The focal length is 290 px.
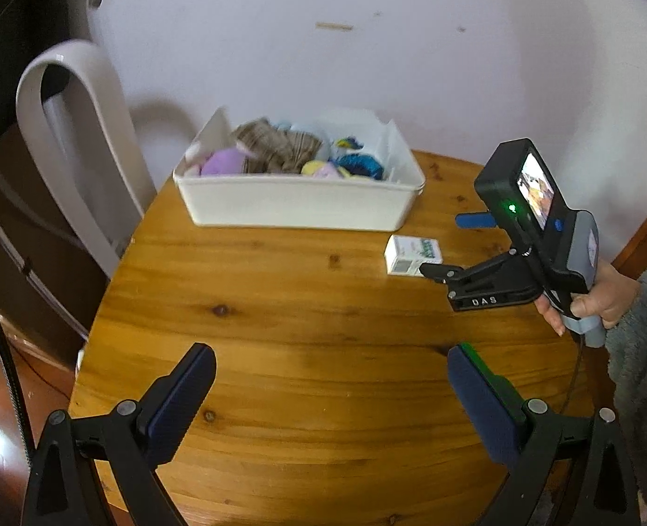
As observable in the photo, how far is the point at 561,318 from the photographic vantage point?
20.4 centimetres

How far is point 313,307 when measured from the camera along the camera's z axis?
0.303 meters

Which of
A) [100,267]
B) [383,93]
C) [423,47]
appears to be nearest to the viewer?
[423,47]

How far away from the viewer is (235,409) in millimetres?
228

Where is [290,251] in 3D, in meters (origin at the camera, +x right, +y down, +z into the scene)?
(-0.040, -0.014, 0.351)

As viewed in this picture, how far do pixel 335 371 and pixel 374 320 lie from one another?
7.1 centimetres

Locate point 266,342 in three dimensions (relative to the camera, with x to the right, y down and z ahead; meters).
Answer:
(-0.057, 0.078, 0.274)

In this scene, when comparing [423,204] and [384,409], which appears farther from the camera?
[423,204]

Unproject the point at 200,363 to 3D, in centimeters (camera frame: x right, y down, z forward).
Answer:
(-4.6, 3.7, 9.5)

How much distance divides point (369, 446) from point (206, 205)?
0.320m

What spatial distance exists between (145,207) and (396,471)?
0.547 metres

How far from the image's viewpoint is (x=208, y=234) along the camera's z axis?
357 millimetres

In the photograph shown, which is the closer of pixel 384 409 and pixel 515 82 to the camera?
pixel 384 409

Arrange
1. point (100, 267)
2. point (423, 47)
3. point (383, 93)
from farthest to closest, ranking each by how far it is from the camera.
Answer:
1. point (100, 267)
2. point (383, 93)
3. point (423, 47)

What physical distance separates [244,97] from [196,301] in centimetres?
41.5

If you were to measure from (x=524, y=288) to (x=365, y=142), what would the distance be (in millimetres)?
412

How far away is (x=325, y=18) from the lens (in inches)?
14.33

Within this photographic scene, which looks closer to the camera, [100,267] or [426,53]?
[426,53]

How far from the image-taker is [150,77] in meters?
0.423

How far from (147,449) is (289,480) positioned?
0.624ft

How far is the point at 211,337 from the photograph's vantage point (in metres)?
0.270

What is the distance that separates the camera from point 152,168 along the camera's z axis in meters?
0.603

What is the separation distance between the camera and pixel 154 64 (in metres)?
0.403
